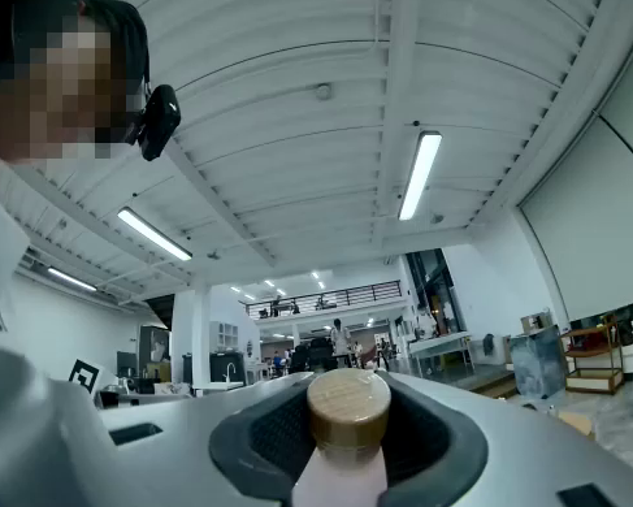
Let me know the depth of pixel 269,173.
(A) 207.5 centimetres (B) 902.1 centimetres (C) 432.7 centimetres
A
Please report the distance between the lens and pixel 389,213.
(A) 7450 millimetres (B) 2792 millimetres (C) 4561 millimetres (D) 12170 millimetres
B
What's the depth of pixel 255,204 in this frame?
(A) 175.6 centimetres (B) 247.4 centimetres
B
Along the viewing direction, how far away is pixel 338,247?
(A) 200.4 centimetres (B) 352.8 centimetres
B
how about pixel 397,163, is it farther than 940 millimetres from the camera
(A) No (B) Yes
B
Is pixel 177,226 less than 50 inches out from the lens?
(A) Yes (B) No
B
